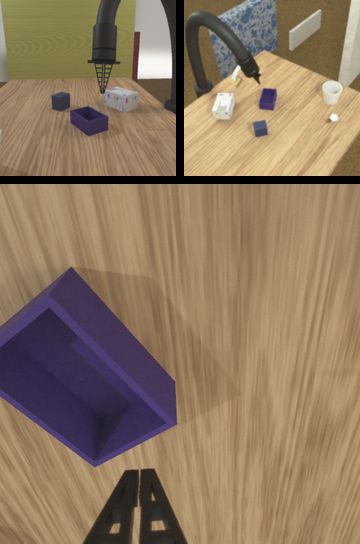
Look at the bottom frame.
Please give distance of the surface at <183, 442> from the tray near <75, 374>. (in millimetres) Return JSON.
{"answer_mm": 101}

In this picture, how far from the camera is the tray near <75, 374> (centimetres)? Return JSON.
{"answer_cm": 20.7}

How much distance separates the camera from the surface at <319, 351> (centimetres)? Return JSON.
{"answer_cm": 20.7}

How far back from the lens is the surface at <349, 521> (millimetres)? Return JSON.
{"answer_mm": 322}

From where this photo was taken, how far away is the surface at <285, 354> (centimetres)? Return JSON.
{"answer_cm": 20.8}

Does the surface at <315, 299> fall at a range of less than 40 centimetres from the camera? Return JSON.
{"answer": true}

